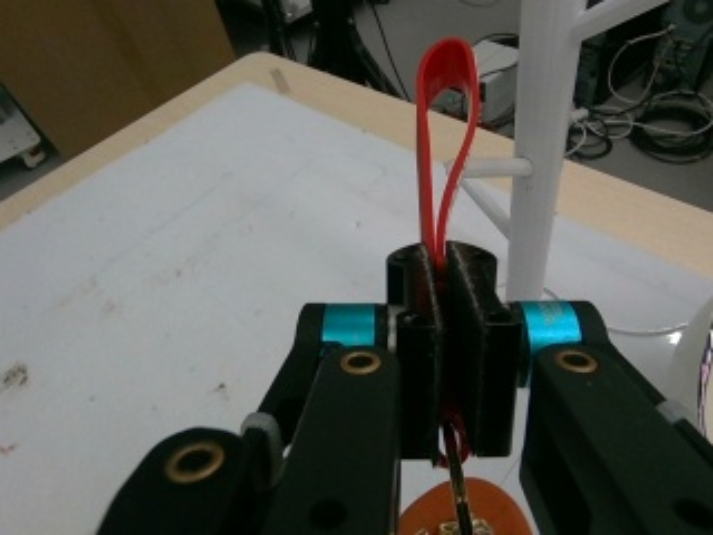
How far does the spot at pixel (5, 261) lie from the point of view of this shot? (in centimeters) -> Its depth is about 43.2 cm.
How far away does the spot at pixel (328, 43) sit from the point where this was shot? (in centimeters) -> Around 134.7 cm.
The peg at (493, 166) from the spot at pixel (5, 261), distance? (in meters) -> Looks like 0.438 m.
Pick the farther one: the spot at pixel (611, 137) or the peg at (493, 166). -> The spot at pixel (611, 137) sits farther back.
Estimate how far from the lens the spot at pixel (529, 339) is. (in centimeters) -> The spot at pixel (529, 339) sits about 8.1 cm away.
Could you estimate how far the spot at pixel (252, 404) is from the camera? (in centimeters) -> About 29.6 cm from the camera.
